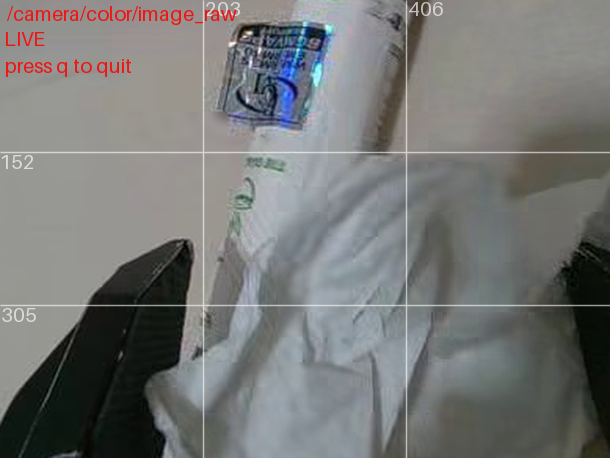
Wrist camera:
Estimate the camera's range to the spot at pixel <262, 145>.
11.8 cm
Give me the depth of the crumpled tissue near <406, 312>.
8.4 cm
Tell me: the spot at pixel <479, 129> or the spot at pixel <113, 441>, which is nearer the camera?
the spot at pixel <113, 441>
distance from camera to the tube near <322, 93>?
11.4 cm
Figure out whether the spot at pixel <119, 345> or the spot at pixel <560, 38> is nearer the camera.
the spot at pixel <119, 345>
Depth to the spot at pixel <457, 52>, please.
12.2 cm
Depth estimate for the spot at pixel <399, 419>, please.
8.4 cm
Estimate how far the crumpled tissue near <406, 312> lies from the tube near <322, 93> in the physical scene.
4.8 cm
